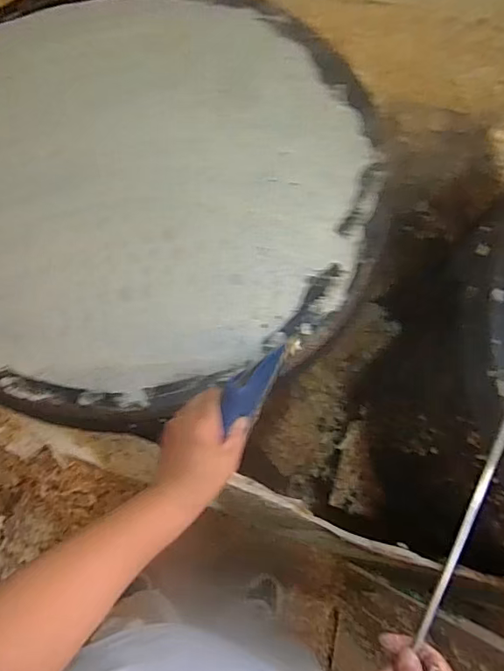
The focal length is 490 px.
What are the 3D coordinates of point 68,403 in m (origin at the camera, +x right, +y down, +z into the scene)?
(-0.199, 0.074, 0.497)

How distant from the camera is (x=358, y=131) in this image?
636 mm

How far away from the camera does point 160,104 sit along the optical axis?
2.026 feet

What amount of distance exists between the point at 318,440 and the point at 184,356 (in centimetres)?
64.6

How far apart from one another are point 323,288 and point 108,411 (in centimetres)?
27.2

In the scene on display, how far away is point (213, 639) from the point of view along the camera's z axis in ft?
1.497

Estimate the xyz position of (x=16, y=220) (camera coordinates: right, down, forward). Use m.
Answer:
(-0.282, -0.135, 0.550)

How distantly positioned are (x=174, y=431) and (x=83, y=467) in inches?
30.00

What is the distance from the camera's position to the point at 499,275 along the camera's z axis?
0.598m

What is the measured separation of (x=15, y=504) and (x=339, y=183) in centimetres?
96.7

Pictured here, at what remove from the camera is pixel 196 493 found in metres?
0.406

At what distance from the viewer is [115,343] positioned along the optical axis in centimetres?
51.7

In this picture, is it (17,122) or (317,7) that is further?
(317,7)

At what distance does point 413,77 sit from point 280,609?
1.056 meters

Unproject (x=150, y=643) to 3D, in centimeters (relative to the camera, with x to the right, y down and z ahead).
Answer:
(-9.8, 29.2, 43.5)

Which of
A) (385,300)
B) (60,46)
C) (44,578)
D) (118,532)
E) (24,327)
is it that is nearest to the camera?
(44,578)

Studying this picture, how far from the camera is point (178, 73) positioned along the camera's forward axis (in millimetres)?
631

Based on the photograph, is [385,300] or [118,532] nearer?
[118,532]

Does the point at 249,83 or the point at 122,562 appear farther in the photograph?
the point at 249,83

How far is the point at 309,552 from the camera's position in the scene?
1.164 meters

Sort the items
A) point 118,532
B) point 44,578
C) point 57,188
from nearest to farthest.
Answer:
1. point 44,578
2. point 118,532
3. point 57,188

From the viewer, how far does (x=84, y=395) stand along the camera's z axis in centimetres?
49.8

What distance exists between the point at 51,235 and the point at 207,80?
0.915 ft
